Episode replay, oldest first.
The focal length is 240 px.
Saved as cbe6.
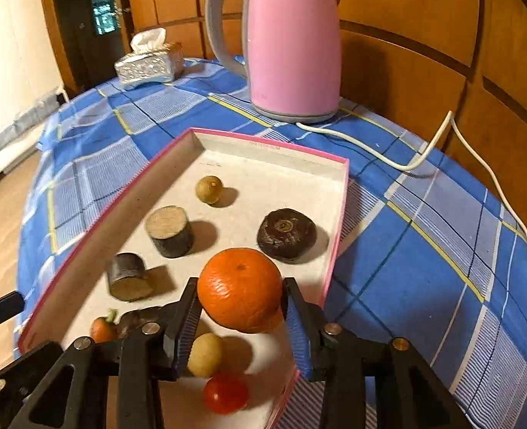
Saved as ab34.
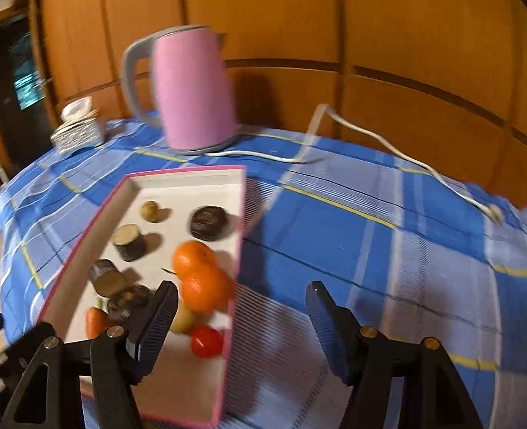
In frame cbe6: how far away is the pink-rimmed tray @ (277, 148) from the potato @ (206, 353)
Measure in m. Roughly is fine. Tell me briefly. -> I get 0.20 m.
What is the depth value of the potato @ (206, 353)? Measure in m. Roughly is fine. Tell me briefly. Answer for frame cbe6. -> 0.11 m, roughly.
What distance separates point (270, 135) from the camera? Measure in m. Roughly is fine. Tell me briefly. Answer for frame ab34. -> Somewhere near 0.46 m.
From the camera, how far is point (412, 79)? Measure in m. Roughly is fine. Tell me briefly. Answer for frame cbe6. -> Maybe 0.29 m.
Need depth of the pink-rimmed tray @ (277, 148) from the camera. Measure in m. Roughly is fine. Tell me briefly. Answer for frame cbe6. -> Close to 0.24 m.
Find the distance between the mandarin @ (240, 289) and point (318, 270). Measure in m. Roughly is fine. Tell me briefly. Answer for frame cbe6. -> Straight line: 0.10 m.
